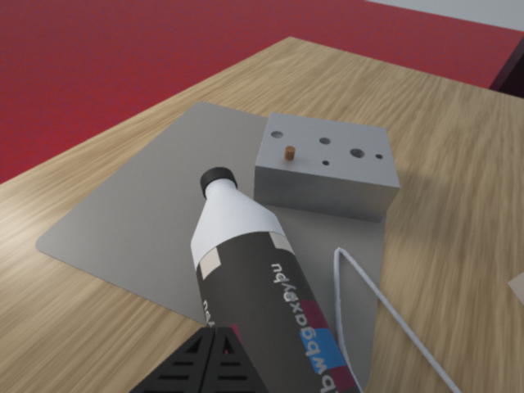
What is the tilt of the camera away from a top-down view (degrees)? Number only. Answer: 43
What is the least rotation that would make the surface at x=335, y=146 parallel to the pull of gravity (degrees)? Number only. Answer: 89
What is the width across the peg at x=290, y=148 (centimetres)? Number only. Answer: 0.9
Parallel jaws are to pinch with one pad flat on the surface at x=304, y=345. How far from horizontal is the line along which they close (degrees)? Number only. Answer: 77
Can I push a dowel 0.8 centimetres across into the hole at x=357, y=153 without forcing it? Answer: yes
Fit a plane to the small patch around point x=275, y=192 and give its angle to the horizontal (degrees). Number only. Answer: 90
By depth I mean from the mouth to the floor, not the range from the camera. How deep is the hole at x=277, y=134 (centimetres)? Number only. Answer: 0.3
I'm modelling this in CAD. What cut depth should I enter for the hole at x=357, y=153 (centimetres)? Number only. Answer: 0.8
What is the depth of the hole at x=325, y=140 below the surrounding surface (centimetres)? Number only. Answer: 0.5
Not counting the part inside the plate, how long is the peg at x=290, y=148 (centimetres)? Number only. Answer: 1.0
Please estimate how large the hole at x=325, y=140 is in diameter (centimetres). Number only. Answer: 1.1
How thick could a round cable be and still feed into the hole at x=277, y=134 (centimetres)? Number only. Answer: 1.2
